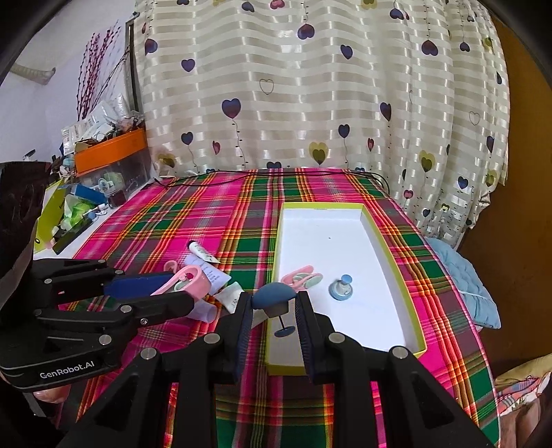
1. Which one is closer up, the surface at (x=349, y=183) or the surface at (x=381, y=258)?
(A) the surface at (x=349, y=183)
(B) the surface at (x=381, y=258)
(B)
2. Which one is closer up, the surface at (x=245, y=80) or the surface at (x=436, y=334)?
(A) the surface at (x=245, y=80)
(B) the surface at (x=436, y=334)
(B)
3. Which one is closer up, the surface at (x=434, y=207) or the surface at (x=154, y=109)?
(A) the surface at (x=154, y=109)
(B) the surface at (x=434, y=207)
(A)
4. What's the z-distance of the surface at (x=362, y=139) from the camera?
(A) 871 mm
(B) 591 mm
(B)
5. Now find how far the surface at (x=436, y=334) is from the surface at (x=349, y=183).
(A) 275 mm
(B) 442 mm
(B)
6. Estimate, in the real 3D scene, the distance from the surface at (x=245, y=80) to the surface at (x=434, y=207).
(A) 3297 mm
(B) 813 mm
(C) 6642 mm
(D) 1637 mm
(B)
